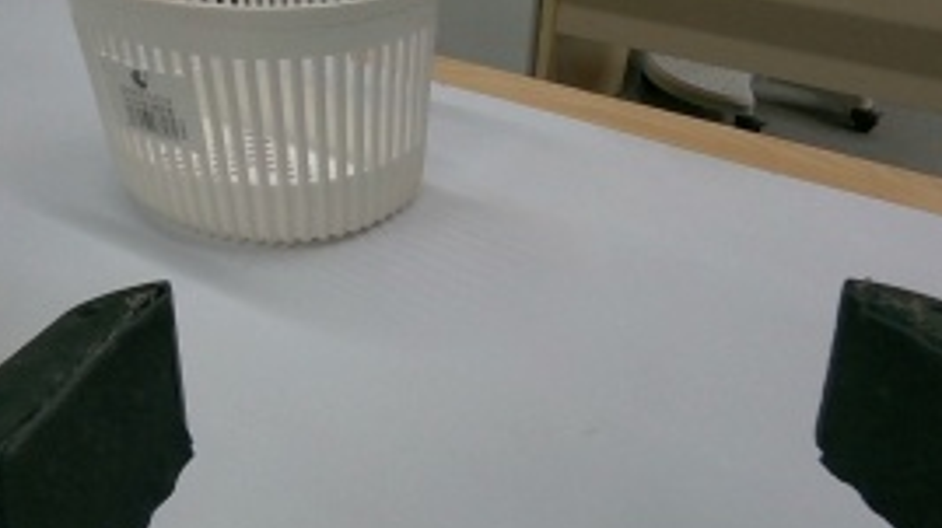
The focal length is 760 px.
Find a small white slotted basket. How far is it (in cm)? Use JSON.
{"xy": [260, 29], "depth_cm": 25.8}
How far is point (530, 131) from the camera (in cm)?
42.2
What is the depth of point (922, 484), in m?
0.082
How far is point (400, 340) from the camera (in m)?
0.270
